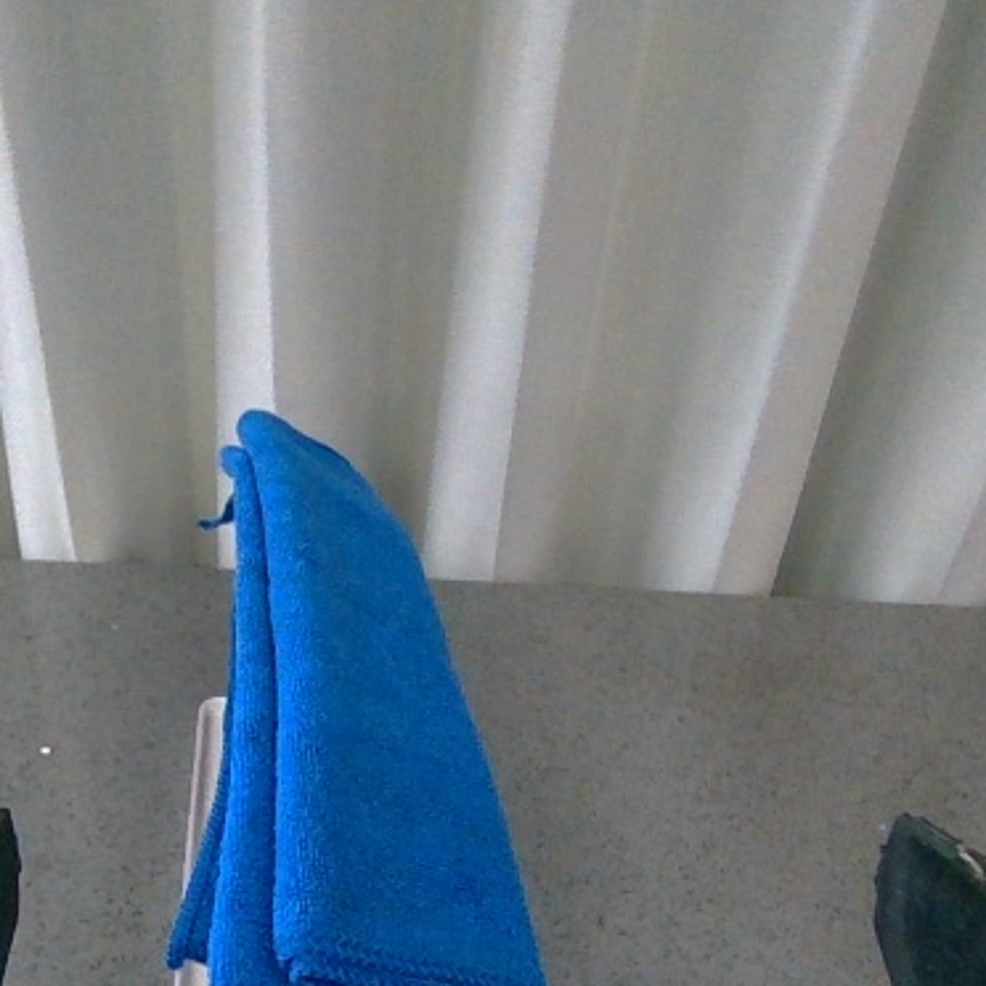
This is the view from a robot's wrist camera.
Question: Is the towel near x=356, y=754 left or right of the gripper, and by how much? Use m.
Answer: left 0.004 metres

Question: After going 0.1 metres forward, am I still short of the towel near x=356, y=754?
(1) Yes
(2) No
Answer: 1

